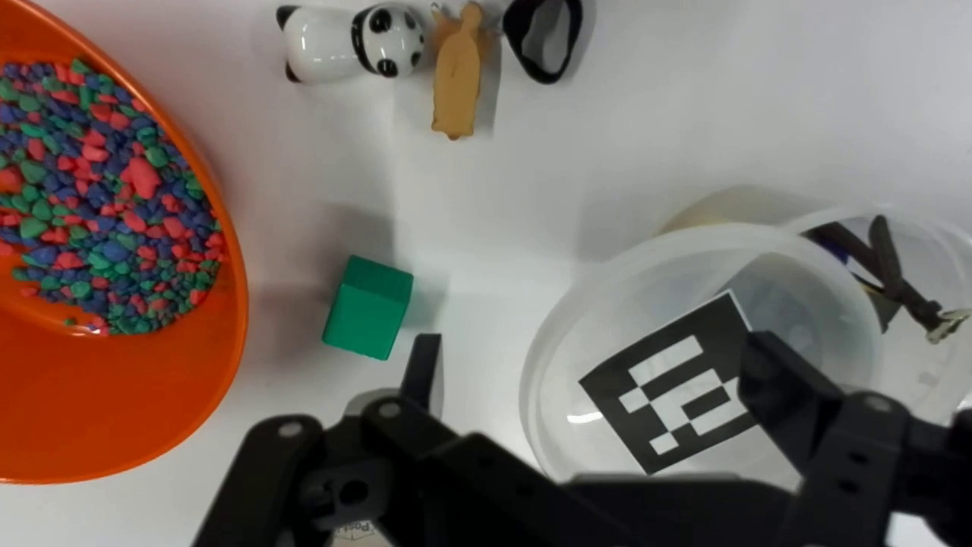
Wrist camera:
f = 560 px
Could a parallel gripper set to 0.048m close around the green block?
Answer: Yes
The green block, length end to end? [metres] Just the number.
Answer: 0.040
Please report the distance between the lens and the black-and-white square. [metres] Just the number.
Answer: 0.197
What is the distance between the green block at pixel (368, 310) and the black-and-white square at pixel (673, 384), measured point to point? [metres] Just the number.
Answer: 0.120
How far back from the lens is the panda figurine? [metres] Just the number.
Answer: 0.199
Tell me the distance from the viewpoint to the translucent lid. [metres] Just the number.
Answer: 0.185
